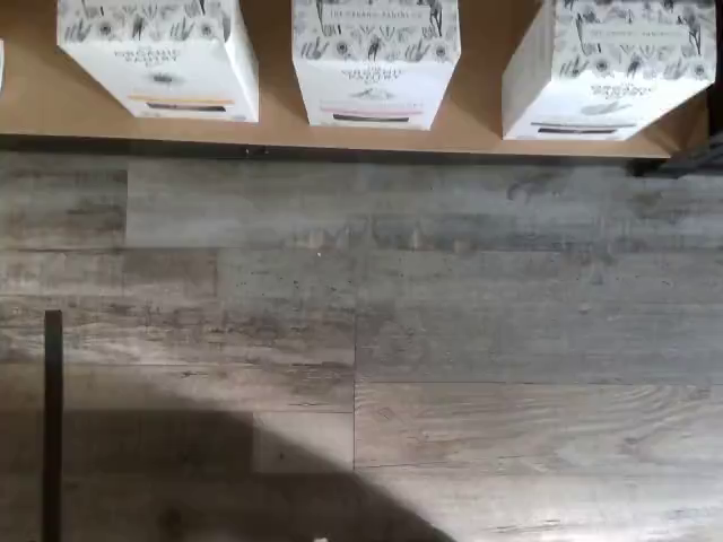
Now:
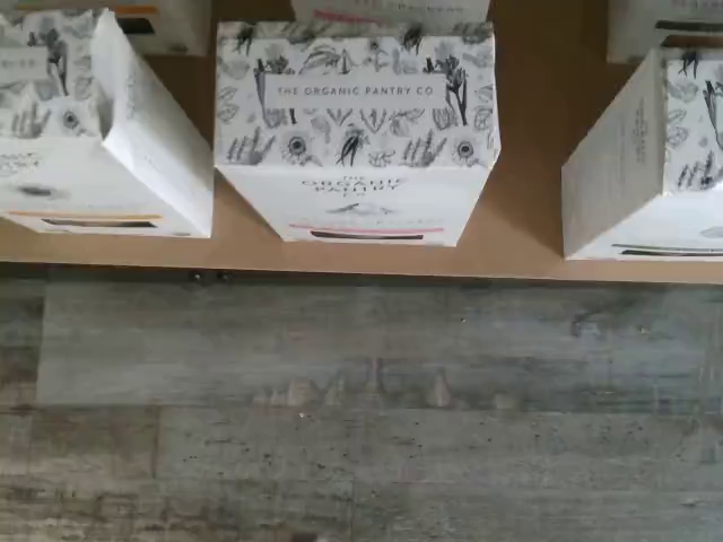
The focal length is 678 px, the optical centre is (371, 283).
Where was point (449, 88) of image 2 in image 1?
[431, 14]
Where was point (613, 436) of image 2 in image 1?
[534, 267]
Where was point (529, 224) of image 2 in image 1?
[479, 114]
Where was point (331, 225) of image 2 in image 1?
[350, 107]
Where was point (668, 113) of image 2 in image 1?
[555, 32]
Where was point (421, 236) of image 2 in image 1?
[408, 119]
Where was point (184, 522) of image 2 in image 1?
[238, 327]
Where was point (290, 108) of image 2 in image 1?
[338, 25]
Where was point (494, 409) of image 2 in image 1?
[453, 250]
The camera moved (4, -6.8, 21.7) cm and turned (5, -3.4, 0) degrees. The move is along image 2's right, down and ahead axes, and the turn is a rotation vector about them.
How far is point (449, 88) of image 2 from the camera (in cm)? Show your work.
Match in image 1: (431, 14)
Lens distortion: small
With the camera's turn undone = (431, 14) rotated by (-5, 3.4, 0) degrees = (469, 79)
Shift in x = 469 - 449 = 20 px
Pixels from centre = 469 - 371 = 98 px
Depth = (focal length * move right - pixels from centre * move ahead) / shift = (678 * 4 - 98 * 21.7) / 20 = (2712 - 2126.6) / 20 = 585.4 / 20 = 29.3 cm
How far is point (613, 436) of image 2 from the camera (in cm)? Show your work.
Match in image 1: (534, 267)
Lens distortion: small
With the camera's turn undone = (534, 267) rotated by (-5, 3.4, 0) degrees = (578, 326)
Shift in y = 326 - 436 = -110 px
Pixels from centre = 326 - 283 = 43 px
Depth = (focal length * move down - pixels from centre * move ahead) / shift = (678 * (-6.8) - 43 * 21.7) / (-110) = (-4610.4 - 933.1) / (-110) = -5543.5 / (-110) = 50.4 cm
